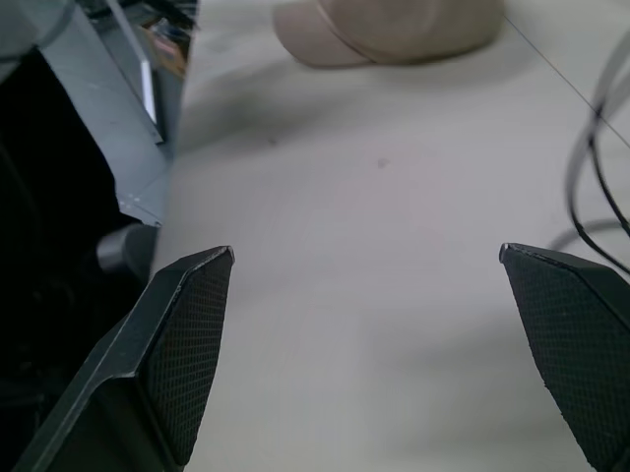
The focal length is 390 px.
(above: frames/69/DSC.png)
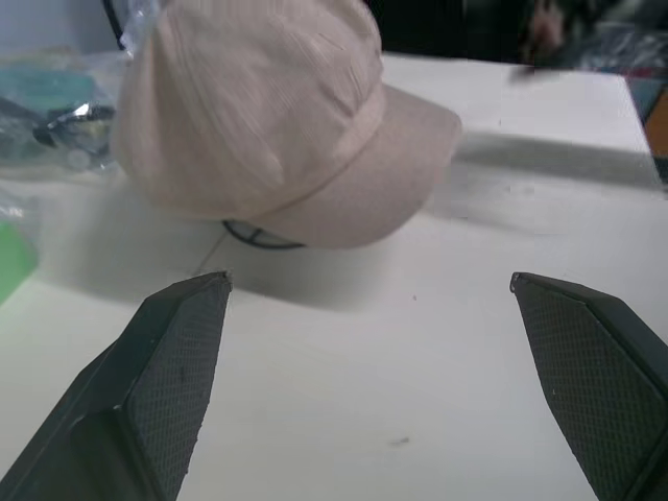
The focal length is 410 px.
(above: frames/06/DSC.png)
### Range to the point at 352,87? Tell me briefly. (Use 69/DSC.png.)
That's 16.2 inches.

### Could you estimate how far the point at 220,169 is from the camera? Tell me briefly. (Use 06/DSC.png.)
Its depth is about 9.1 inches.

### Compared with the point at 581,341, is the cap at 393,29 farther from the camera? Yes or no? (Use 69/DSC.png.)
yes

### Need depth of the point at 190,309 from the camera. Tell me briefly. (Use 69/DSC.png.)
Around 2.9 inches.

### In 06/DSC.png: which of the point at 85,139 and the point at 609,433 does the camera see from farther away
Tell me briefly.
The point at 85,139 lies farther out.

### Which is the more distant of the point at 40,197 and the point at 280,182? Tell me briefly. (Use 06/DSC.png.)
Probably the point at 40,197.

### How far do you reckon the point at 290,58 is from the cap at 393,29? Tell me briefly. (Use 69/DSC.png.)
It comes to 5.1 inches.

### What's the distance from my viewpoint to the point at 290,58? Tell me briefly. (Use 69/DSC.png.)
Roughly 18.2 inches from the viewpoint.

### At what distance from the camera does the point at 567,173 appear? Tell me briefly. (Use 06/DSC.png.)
Around 16.7 inches.

